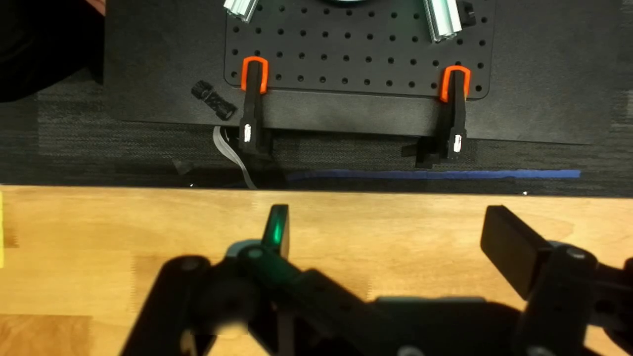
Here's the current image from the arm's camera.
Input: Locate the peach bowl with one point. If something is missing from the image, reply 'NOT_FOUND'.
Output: NOT_FOUND
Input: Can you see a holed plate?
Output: yes
